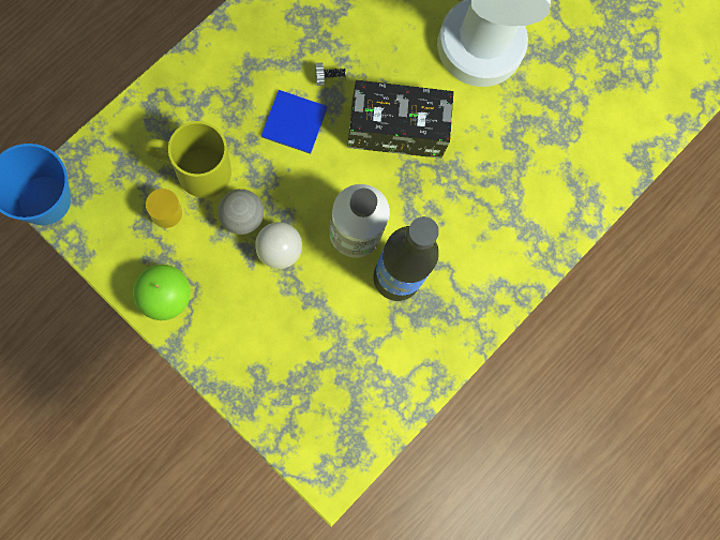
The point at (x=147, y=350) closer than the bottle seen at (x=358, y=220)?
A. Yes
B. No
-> B.
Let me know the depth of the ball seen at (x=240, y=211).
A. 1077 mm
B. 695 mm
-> A.
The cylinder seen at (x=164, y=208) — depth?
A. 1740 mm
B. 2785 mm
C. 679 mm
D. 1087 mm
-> D.
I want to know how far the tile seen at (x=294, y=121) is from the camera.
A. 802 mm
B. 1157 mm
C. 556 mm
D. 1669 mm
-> B.
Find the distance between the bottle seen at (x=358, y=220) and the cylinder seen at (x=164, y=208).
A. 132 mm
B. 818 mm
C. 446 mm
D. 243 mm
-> D.
